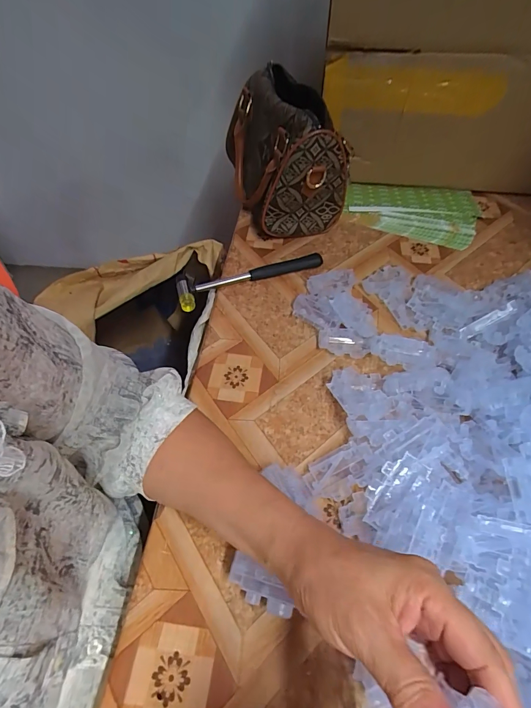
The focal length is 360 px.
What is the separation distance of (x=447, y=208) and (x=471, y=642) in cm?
62.6

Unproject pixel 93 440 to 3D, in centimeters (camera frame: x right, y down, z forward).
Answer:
(-13.3, 6.7, 27.8)

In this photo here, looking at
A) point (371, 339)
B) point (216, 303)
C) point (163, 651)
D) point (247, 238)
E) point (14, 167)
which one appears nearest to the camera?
point (163, 651)

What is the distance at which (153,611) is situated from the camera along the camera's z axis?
28.5 cm

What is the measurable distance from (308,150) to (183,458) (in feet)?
1.361

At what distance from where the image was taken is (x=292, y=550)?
213mm

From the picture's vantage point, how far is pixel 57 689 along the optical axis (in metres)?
0.241

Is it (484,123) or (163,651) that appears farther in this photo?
(484,123)

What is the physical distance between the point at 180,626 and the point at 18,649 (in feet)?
0.392

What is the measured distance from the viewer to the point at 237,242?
0.571 m

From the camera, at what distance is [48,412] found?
0.238 m

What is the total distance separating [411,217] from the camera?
1.998 feet

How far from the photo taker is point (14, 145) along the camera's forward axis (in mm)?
1315

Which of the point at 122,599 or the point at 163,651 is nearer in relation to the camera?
the point at 163,651

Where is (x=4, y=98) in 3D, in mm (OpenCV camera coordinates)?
(-872, -856, 1204)

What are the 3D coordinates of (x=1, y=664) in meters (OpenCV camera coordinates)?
(-0.138, 0.163, 0.188)

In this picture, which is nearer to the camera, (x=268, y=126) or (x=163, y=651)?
(x=163, y=651)

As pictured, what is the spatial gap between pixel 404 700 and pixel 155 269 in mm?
667

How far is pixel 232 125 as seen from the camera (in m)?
0.631

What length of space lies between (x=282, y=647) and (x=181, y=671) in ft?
0.246

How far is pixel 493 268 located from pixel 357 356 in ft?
0.951

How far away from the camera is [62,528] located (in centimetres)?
25.0

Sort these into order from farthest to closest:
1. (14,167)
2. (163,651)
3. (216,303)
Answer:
(14,167)
(216,303)
(163,651)
